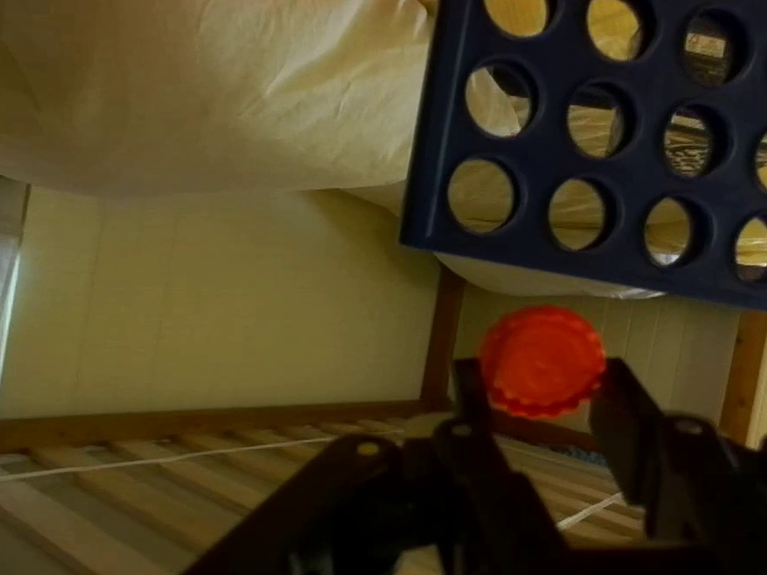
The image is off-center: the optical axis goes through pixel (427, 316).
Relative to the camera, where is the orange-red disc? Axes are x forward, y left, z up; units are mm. (158, -29, -10)
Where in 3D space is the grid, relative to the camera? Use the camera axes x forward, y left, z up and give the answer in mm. (217, -72, 48)
